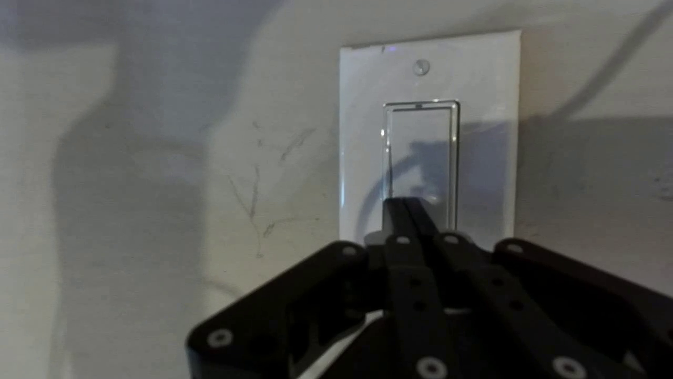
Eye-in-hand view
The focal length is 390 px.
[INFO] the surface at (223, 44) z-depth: 208 mm
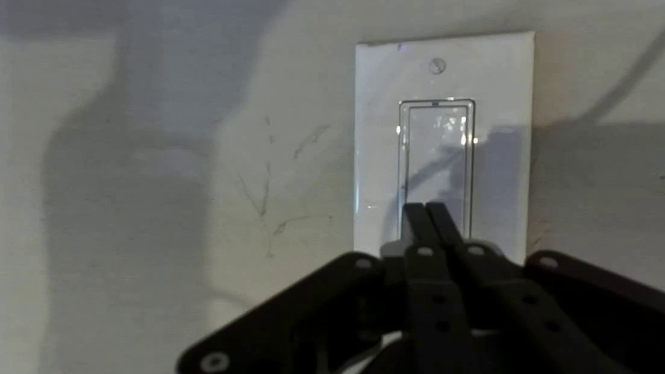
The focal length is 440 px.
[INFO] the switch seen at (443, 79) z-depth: 195 mm
